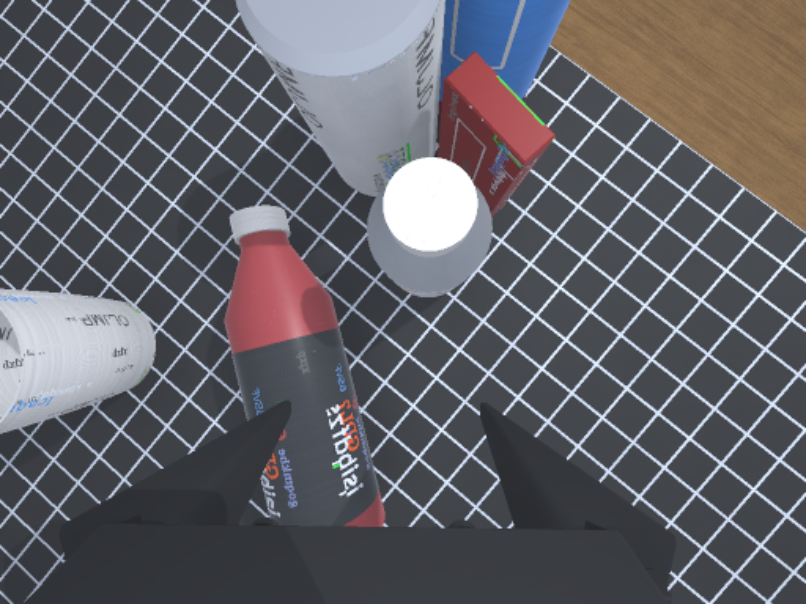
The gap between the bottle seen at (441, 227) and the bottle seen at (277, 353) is 35mm.
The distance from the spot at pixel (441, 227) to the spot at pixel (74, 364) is 194mm.
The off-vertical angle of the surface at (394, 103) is 0 degrees.
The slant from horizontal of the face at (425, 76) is 90 degrees.
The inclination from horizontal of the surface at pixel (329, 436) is 40 degrees.
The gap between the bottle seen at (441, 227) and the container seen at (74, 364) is 157mm.
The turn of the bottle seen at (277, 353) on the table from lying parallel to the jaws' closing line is 75 degrees.
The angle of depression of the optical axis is 86 degrees.
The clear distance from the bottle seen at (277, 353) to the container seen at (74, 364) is 67mm.
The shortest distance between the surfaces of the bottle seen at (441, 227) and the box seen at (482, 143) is 13mm.
